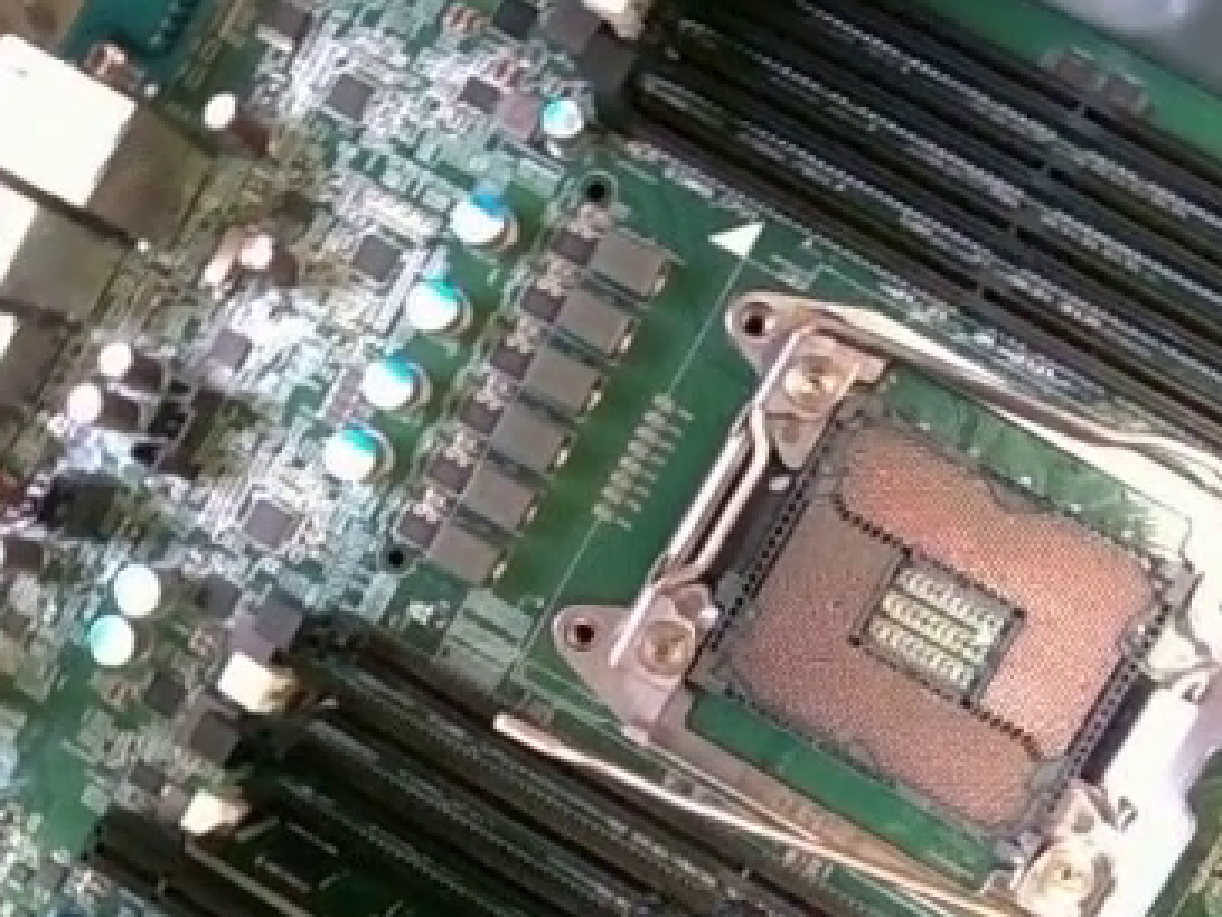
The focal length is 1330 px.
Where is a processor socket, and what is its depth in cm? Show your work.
Location: (938, 623)
Edge pixels: (700, 496), (1216, 754)
Size in the image = √((1216 - 700)² + (754 - 496)²) = 577 px
Physical size ≈ 8.5 cm
Depth = focal length · physical size / size in the image = 1330 · 8.5 / 577 = 19.6 cm
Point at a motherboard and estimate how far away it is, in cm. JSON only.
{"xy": [535, 404], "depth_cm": 20.9}
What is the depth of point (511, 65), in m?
0.209
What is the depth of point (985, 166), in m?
0.199
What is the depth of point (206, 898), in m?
0.207
